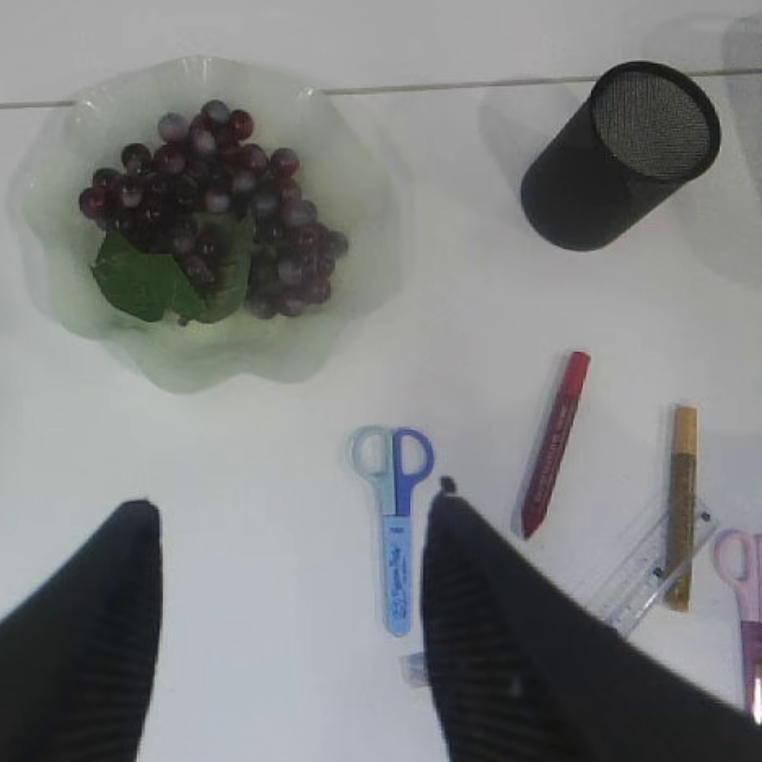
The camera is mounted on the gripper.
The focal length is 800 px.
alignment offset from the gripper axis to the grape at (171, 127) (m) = 0.069 to the left / 0.021 up
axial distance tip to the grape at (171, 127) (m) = 0.389
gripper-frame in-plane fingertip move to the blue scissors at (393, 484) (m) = 0.066 to the right / 0.186 down
